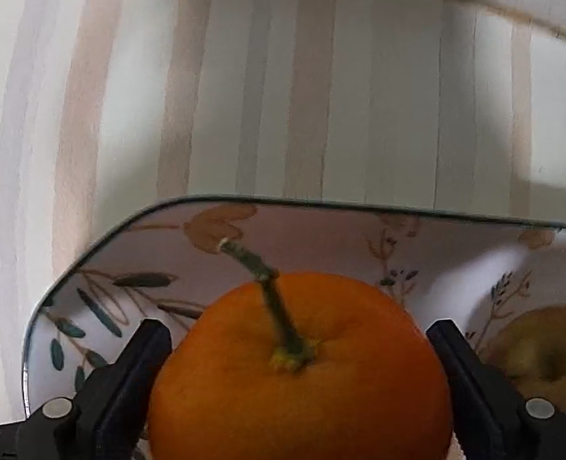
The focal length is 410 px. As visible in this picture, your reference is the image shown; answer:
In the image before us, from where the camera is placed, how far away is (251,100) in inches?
5.40

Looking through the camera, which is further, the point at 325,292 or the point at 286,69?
the point at 286,69

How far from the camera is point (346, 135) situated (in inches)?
5.61

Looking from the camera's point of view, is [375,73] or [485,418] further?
[375,73]

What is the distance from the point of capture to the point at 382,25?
0.140m

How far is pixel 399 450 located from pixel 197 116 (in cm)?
11.7

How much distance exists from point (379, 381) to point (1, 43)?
172mm

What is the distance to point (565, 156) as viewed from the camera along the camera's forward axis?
0.156m

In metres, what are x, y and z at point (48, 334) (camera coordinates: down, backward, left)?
(0.033, -0.110, 0.073)

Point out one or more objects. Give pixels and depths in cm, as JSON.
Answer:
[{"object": "bright orange orange", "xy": [300, 419], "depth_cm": 6.8}, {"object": "counter", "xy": [26, 134], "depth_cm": 12.7}]

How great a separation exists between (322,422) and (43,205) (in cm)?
12.1

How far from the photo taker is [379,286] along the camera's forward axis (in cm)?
14.0

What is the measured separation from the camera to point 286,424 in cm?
6.8

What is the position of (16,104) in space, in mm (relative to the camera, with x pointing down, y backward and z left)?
(-46, -126, 101)

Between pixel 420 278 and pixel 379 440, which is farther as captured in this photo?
pixel 420 278

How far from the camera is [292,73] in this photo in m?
0.138

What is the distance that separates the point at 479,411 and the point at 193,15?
149 mm

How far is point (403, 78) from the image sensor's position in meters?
0.143
